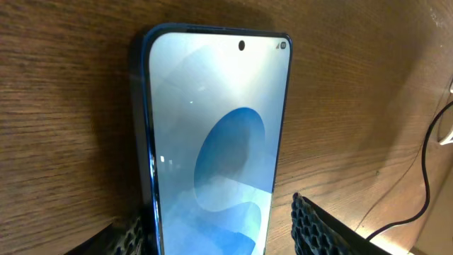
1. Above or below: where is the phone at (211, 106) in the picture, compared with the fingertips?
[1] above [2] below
1
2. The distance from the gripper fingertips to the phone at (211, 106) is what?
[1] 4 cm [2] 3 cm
1
